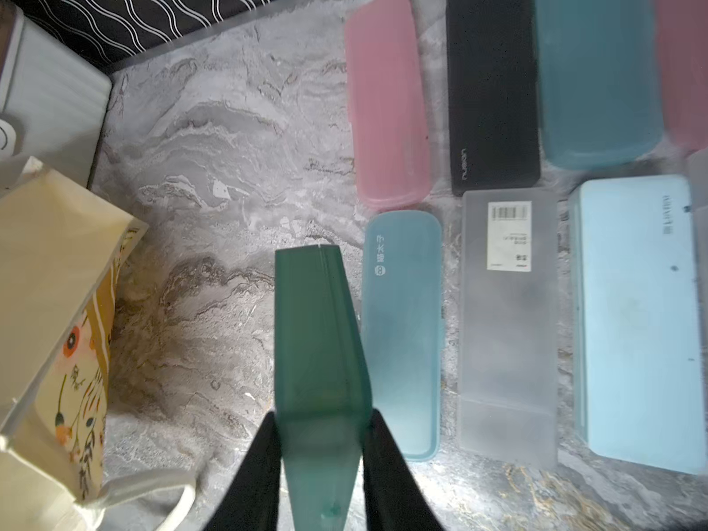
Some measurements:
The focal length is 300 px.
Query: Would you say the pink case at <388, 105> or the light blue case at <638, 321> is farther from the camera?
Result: the pink case
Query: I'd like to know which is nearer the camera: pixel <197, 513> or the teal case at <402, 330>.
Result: the teal case at <402, 330>
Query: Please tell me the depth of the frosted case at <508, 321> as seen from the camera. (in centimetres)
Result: 26.1 centimetres
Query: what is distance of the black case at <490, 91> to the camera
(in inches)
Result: 11.4 inches
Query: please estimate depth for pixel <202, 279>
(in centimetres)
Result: 37.4 centimetres
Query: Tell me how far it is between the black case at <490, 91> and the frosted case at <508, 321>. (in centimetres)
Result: 19.7 centimetres
